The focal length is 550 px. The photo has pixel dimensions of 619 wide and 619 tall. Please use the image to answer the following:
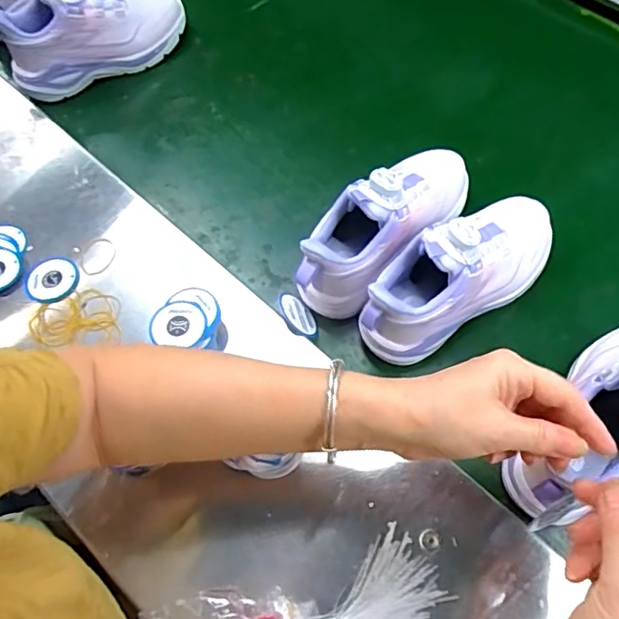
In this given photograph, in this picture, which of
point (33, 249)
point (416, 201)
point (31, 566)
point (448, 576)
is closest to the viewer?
point (31, 566)

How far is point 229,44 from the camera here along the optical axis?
73.5 centimetres

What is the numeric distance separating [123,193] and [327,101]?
0.265 meters

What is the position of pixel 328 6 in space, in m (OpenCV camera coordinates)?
(0.028, -0.414, 0.759)

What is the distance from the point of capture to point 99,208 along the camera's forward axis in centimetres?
58.2

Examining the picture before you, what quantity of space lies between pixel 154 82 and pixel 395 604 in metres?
0.643

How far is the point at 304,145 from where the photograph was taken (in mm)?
645

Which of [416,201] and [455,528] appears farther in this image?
[416,201]

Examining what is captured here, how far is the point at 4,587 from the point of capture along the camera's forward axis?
277 millimetres

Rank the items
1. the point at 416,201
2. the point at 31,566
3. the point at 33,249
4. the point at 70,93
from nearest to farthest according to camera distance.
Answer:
the point at 31,566
the point at 416,201
the point at 33,249
the point at 70,93

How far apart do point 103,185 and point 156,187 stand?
0.178 ft

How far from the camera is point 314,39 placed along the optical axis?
0.733 metres

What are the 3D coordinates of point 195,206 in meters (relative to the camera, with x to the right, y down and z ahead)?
(-0.123, -0.112, 0.610)

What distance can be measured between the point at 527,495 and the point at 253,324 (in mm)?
277

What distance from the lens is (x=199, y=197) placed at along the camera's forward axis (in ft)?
2.022

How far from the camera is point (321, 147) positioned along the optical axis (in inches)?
25.22

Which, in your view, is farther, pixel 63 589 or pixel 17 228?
pixel 17 228

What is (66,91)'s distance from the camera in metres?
0.678

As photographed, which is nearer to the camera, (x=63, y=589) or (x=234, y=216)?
(x=63, y=589)

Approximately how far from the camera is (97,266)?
54.8 centimetres

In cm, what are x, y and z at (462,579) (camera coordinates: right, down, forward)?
(11.3, 19.8, 40.1)

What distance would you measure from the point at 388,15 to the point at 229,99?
247 mm

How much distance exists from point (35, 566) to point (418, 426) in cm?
21.8
